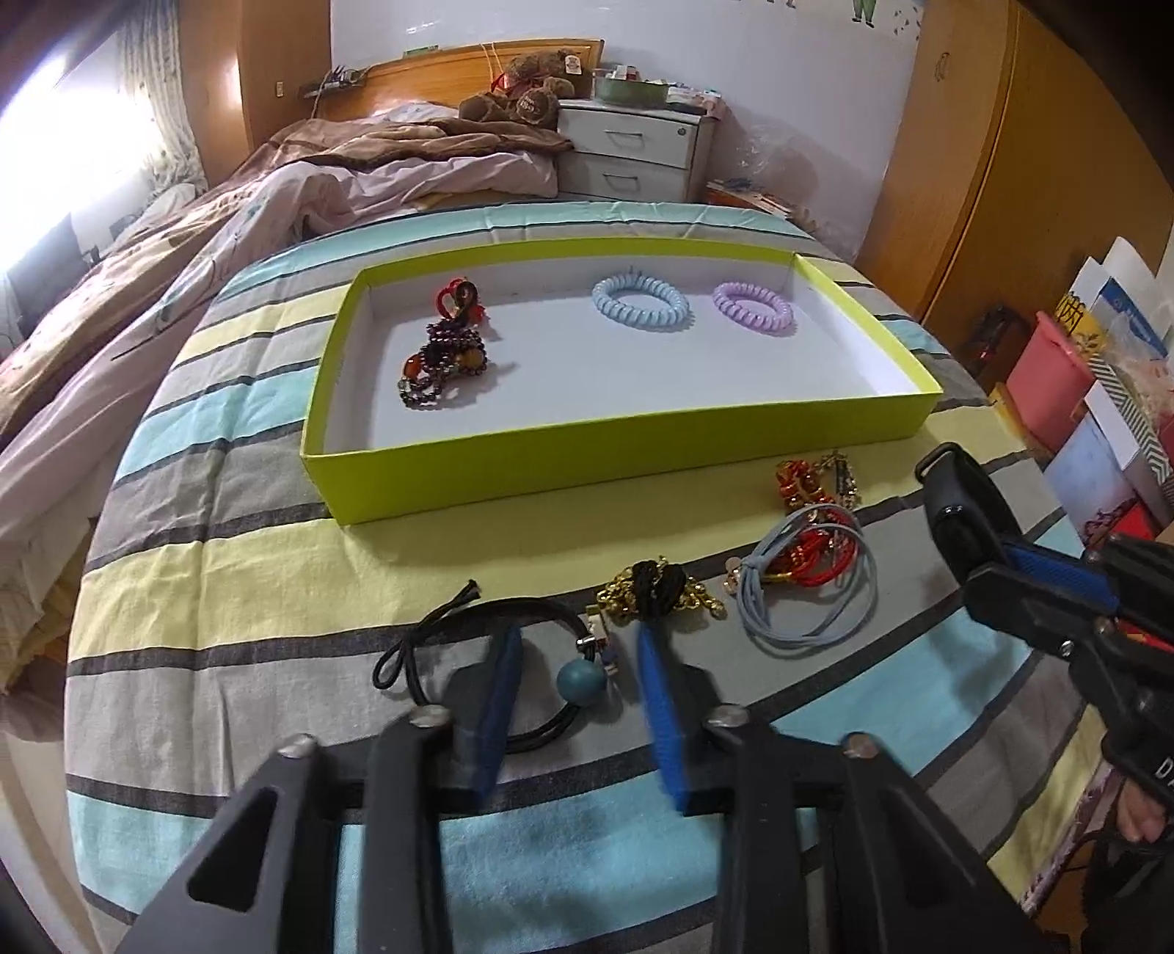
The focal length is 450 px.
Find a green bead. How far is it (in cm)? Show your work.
Position in the image: (580, 684)
Edge pixels: (557, 673), (605, 691)
Size in pixels = sqrt((605 - 557)**2 + (691 - 673)**2) = 51 px
Real size ~ 1.3 cm
Distance from the camera = focal length * real size / size in pixels = 450 * 1.3 / 51 = 11.5 cm
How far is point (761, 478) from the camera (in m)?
0.167
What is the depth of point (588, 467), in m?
0.149
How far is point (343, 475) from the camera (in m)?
0.123
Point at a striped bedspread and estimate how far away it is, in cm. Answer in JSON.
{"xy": [234, 624], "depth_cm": 11.6}
